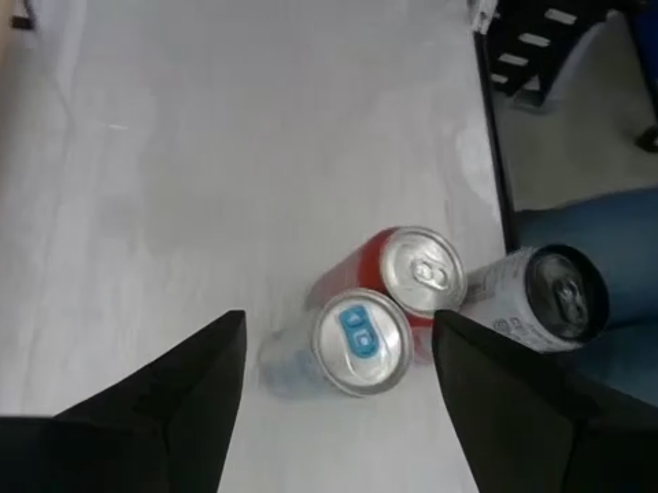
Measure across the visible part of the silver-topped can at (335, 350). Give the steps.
Actual size ~ 4.5 cm
Edge pixels: (334, 298), (336, 392)
Size in the image = sqrt((336 - 334)**2 + (392 - 298)**2) = 94 px
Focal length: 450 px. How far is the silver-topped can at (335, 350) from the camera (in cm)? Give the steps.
Distance = focal length * actual size / size in the image = 450 * 4.5 / 94 = 21.5 cm
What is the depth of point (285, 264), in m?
0.363
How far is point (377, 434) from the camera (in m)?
0.343
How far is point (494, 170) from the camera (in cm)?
45.8
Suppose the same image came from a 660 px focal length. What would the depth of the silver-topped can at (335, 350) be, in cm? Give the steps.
Distance = focal length * actual size / size in the image = 660 * 4.5 / 94 = 31.6 cm
